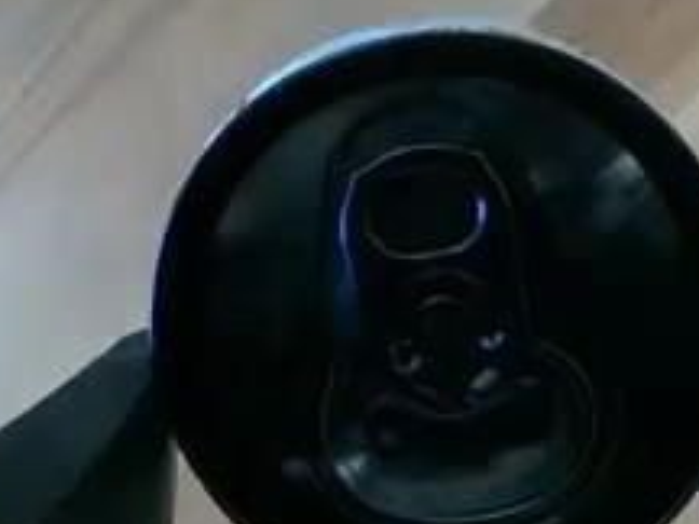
the point at column 328, row 444 observed depth:
9.9 cm
the point at column 535, row 328 depth from viewpoint:
9.7 cm
the point at column 318, row 1 camera distance:
24.8 cm
farther-by the point at column 124, row 33 vs the point at column 506, row 205:
15.0 cm
distance from camera to the point at column 519, row 438:
9.9 cm
depth to the point at column 593, row 321:
9.7 cm
distance from the point at column 535, row 328 to the point at column 124, row 33:
17.4 cm
